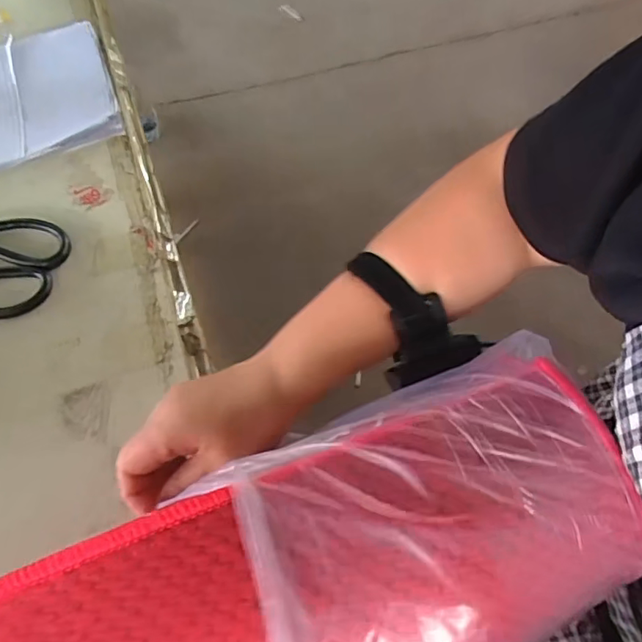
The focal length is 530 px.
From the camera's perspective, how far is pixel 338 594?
0.826 ft

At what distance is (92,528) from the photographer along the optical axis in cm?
40.9

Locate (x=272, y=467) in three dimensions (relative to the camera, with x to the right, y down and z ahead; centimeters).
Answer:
(-2.5, 7.4, 28.2)

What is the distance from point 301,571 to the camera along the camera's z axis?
254mm

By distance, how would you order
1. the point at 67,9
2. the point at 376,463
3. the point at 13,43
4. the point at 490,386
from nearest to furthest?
the point at 376,463, the point at 490,386, the point at 13,43, the point at 67,9

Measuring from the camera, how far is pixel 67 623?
0.794 ft

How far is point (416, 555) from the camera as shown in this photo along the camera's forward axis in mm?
259

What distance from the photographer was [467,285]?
35.1 centimetres

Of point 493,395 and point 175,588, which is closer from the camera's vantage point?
point 175,588

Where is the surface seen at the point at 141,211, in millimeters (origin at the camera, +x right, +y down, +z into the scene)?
(-182, -113, 530)

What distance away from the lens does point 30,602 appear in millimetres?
245

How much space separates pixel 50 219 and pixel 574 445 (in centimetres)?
49.1

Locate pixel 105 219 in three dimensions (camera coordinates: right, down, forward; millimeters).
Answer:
(-216, -105, 527)

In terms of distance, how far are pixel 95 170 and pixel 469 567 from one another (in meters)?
0.512

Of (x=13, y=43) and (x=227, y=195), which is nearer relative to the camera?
(x=13, y=43)

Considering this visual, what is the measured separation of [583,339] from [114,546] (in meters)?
1.398

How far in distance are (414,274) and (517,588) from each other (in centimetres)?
18.1

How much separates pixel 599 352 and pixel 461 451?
4.327 feet

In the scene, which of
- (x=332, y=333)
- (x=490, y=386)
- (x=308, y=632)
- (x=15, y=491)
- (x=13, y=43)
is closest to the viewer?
(x=308, y=632)

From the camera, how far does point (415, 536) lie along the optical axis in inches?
10.28

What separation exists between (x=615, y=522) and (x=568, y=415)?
5.5cm

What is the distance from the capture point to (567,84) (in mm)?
2345

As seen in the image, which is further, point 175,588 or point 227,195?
point 227,195
